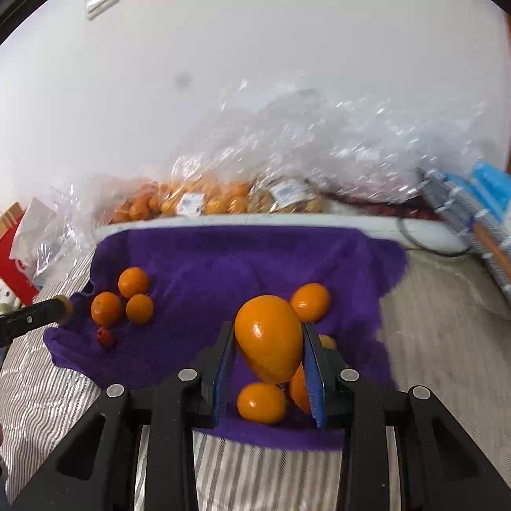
At full length, the oval orange fruit at (269, 332) measures close to 1.6 in.
The breadth of the oval orange fruit at (269, 332) is about 1.1 in.
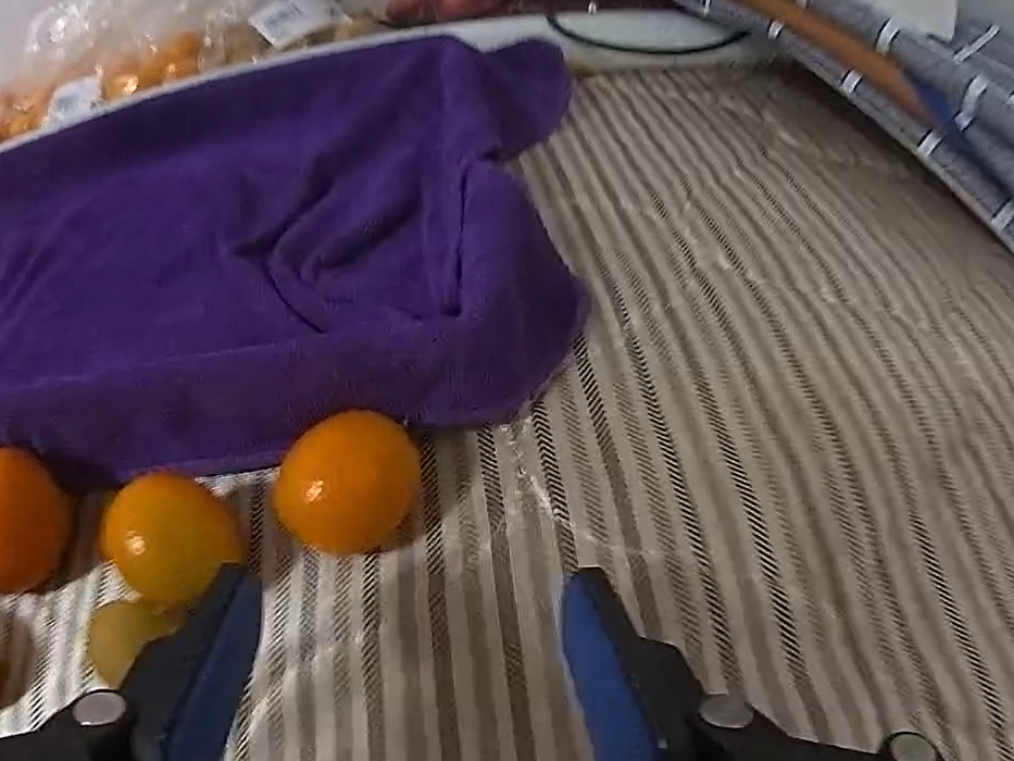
The breadth of the orange at (350, 476) is about 1.2 in.
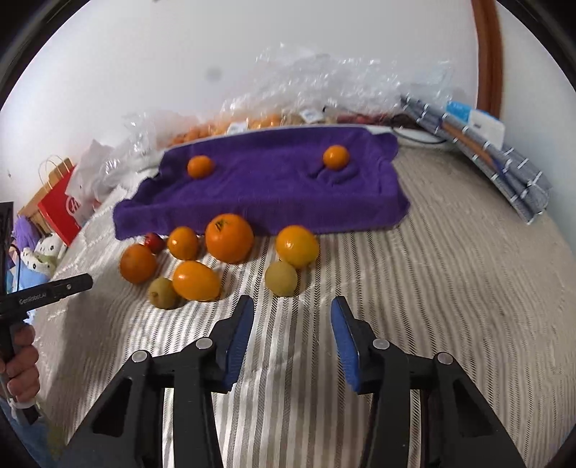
The breadth of the small yellow fruit at (297, 244) is about 1.3 in.
